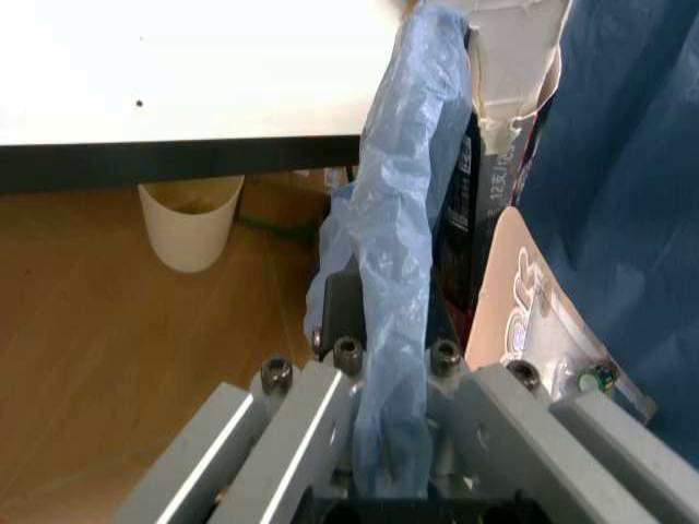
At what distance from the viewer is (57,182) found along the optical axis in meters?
0.154

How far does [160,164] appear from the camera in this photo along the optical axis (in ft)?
0.541

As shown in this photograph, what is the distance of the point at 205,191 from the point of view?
2.977 ft

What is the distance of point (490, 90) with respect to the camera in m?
0.101

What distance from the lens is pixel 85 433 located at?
70.2 centimetres

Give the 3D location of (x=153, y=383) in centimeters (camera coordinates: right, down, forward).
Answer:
(-42.5, 20.0, 77.7)

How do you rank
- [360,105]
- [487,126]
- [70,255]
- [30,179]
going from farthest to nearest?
[70,255]
[360,105]
[30,179]
[487,126]

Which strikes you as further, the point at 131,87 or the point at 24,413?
the point at 24,413

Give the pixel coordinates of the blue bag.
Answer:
(404, 195)

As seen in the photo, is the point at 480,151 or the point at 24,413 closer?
the point at 480,151

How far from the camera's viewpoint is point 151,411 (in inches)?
29.89

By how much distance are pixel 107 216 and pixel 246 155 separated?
0.865 meters

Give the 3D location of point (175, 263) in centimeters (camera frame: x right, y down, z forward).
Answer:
(-41.4, 0.1, 85.6)

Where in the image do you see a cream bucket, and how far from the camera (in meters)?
(192, 217), 0.715 meters

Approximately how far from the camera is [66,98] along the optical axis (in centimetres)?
14.0

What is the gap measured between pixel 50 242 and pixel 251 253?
446 mm

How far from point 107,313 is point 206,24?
785 millimetres

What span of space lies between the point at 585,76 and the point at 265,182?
785 millimetres

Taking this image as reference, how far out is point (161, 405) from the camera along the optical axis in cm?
77.0
